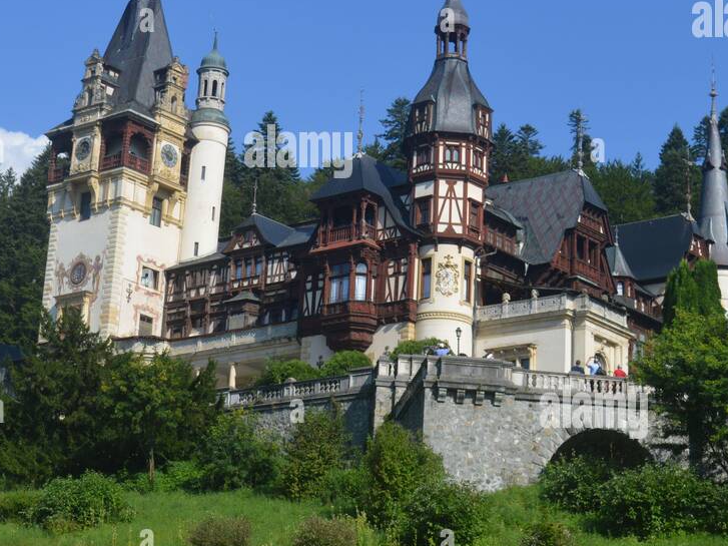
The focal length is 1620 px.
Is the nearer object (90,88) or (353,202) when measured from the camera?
(353,202)

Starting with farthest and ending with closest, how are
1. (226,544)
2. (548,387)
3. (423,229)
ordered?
(423,229)
(548,387)
(226,544)

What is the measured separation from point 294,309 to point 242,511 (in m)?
25.9

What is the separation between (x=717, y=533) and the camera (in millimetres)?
38499

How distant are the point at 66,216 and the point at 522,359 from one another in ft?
86.2

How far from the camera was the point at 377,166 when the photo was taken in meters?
66.5

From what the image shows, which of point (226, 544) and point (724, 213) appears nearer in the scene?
point (226, 544)

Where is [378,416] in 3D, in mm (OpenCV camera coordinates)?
(388, 4017, 45724)

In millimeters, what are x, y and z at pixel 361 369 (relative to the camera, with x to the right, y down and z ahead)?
(-63, 2817, 47686)

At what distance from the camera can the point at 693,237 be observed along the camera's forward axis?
71.5m

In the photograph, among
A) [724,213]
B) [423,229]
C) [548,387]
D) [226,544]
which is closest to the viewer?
[226,544]

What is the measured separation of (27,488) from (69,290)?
2897 centimetres

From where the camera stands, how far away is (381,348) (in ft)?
203

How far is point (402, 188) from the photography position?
65.6 metres

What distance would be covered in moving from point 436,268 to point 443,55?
9.83 metres

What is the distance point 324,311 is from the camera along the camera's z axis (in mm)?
63219

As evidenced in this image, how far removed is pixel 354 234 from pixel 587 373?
16.3 metres

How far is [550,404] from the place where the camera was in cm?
4474

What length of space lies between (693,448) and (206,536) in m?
13.5

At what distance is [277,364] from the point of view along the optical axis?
181 ft

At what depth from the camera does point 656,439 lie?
43663 millimetres

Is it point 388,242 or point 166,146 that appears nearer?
point 388,242

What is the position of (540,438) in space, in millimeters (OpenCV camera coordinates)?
(4771, 4471, 44358)
